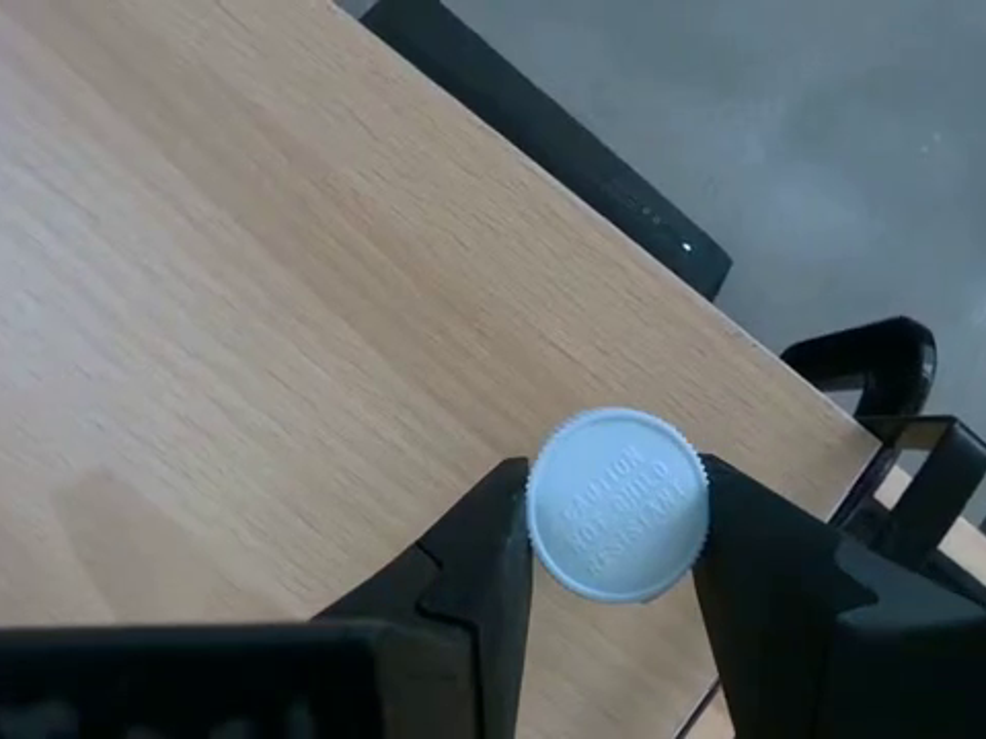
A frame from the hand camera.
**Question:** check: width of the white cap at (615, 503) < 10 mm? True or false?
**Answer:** false

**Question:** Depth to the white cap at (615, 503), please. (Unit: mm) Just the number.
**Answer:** 90

